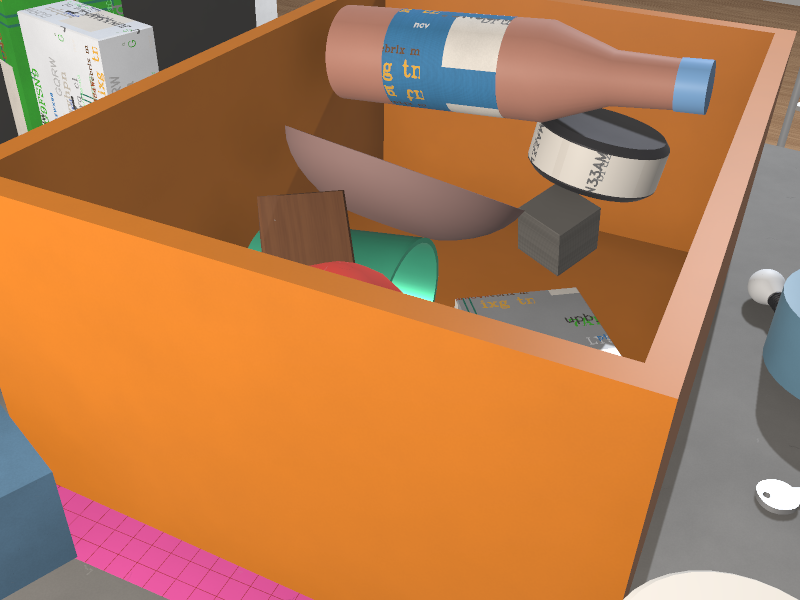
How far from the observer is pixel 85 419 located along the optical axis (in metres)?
0.39

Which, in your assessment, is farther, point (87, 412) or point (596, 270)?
point (596, 270)

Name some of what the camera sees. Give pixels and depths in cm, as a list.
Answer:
- bulb [766,287]: 56.8 cm
- can [600,155]: 50.1 cm

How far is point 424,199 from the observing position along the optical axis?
1.443 feet

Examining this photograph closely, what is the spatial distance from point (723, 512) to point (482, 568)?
174 millimetres

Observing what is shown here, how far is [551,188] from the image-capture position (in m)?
0.53

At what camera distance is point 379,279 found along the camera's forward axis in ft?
1.17

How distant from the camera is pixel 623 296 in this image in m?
0.58

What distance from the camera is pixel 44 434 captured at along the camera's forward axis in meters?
0.41

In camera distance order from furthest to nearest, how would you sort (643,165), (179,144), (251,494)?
(643,165) > (179,144) > (251,494)

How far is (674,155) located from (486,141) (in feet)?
0.47

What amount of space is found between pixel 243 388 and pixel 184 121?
19.9cm

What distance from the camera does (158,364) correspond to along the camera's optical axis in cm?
34.1

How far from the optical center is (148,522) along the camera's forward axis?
411 millimetres

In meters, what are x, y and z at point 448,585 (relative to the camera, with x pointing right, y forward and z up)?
(0.019, 0.330, -0.112)

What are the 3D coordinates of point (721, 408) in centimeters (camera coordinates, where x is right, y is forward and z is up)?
(18.8, 49.3, -6.3)

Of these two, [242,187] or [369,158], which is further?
[242,187]

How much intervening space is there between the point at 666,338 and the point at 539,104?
261mm
